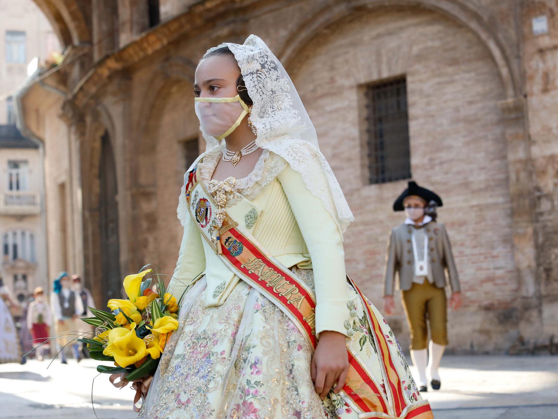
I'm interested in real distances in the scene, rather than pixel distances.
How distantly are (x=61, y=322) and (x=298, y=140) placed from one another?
13825 mm

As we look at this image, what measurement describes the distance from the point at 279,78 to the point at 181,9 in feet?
50.0

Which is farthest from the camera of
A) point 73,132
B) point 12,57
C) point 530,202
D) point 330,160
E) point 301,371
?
point 12,57

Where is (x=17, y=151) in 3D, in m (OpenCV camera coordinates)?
(-14.69, -3.28, 49.75)

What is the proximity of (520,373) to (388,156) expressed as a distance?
5833mm

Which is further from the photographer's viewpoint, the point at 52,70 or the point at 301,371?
the point at 52,70

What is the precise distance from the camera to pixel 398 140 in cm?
1430

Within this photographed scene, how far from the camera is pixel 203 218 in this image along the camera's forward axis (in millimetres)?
3292

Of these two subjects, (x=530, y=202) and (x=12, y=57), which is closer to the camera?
(x=530, y=202)

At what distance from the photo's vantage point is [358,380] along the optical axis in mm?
2903

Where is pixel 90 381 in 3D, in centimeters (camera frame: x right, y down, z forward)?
(-221, 202, 1043)

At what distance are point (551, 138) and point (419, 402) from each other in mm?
9497

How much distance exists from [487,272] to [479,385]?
4593 millimetres

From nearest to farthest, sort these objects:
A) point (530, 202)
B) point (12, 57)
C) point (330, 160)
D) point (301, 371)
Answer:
point (301, 371) < point (530, 202) < point (330, 160) < point (12, 57)

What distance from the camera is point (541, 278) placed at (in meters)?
11.8

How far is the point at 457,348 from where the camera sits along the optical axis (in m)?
12.8

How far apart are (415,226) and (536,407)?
9.08ft

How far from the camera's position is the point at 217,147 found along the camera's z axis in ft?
11.5

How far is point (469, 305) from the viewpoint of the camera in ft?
41.8

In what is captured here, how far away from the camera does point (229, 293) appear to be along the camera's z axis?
309cm

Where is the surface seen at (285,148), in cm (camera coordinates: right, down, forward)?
(2, -21, 314)

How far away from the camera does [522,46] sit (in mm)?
12299

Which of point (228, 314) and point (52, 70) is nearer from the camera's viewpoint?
point (228, 314)
